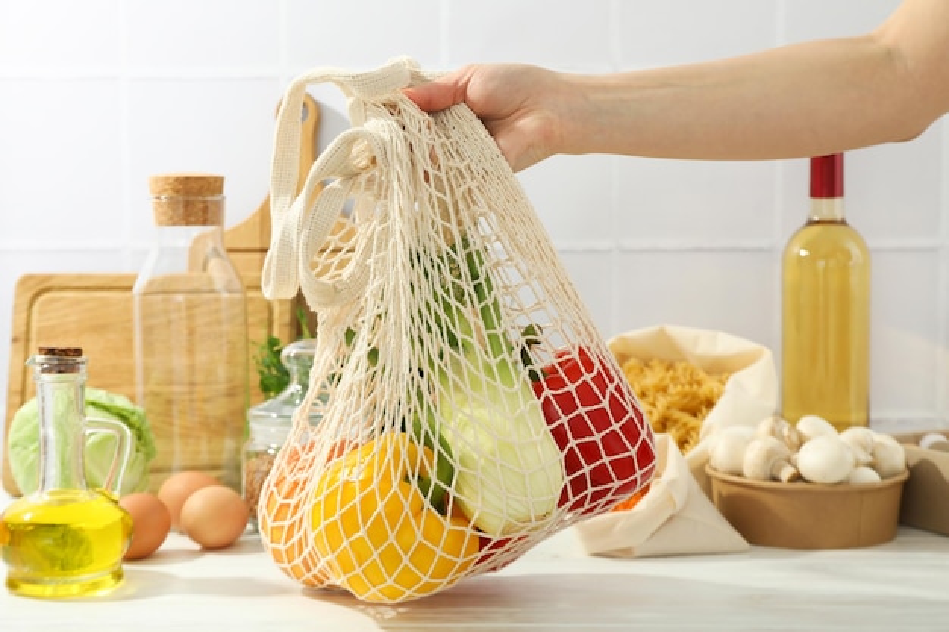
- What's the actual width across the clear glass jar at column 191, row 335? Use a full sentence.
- For the clear glass jar at column 191, row 335, the width is 0.10m.
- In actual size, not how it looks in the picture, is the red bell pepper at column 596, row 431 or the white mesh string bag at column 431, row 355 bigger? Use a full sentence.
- Comparing the real dimensions of the red bell pepper at column 596, row 431 and the white mesh string bag at column 431, row 355, the bigger is the white mesh string bag.
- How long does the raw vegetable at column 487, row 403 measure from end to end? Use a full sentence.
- The object referred to as the raw vegetable at column 487, row 403 is roughly 0.20m long.
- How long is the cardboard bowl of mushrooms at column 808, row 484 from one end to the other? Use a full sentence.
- Judging from the image, the cardboard bowl of mushrooms at column 808, row 484 is about 0.16m long.
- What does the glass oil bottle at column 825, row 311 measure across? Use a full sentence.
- Side to side, the width of the glass oil bottle at column 825, row 311 is about 0.08m.
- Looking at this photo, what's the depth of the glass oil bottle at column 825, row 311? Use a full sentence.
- In this image, the depth of the glass oil bottle at column 825, row 311 is roughly 1.92m.
